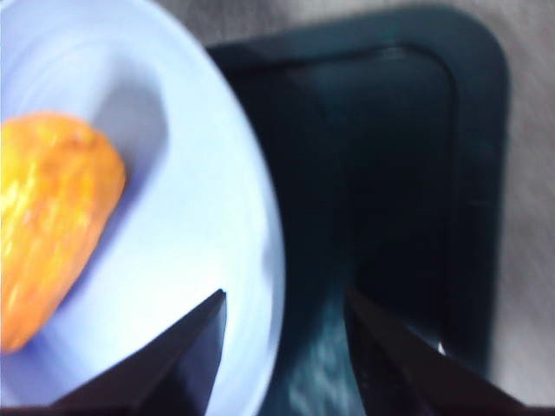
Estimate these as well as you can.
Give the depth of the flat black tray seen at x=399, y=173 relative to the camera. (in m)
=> 0.121 m.
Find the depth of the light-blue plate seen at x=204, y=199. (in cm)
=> 15.2 cm.
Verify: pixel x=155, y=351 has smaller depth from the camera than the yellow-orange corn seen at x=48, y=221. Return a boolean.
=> True
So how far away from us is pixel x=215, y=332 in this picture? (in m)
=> 0.106 m.
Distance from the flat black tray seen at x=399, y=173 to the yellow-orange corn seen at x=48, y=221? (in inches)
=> 4.8 in.
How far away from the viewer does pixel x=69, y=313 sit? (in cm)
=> 20.4 cm.
